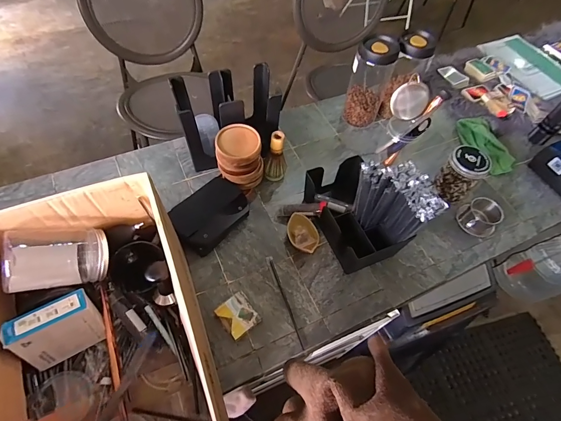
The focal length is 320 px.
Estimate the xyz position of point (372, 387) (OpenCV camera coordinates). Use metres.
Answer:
(0.096, 0.186, 0.335)

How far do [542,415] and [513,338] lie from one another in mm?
347

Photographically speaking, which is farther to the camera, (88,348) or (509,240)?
(509,240)

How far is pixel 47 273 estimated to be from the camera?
60.1 centimetres

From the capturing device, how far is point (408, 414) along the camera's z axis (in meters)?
0.324

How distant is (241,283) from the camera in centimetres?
69.2

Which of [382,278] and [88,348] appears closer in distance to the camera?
[88,348]

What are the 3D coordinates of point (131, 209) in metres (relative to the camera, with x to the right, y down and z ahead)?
(-0.261, -0.002, 0.566)

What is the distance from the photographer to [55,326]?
0.495m

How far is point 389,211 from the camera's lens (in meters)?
0.640

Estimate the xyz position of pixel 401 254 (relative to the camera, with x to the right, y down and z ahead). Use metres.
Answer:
(0.286, 0.104, 0.757)

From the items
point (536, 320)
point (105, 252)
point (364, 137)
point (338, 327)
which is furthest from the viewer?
point (536, 320)

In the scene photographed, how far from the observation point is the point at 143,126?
1.188 metres

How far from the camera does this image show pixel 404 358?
1561mm

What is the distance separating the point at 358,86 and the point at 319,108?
134 millimetres

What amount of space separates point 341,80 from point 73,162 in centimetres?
189.1

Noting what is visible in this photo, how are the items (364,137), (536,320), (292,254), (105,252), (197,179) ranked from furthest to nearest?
(536,320)
(364,137)
(197,179)
(292,254)
(105,252)

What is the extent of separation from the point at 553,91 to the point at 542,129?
0.330 meters

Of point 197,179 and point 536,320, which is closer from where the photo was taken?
point 197,179

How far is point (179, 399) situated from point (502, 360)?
171.0cm

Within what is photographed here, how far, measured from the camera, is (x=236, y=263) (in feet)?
2.350

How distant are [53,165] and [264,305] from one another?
2190 mm

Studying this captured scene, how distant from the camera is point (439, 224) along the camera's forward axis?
0.840 m
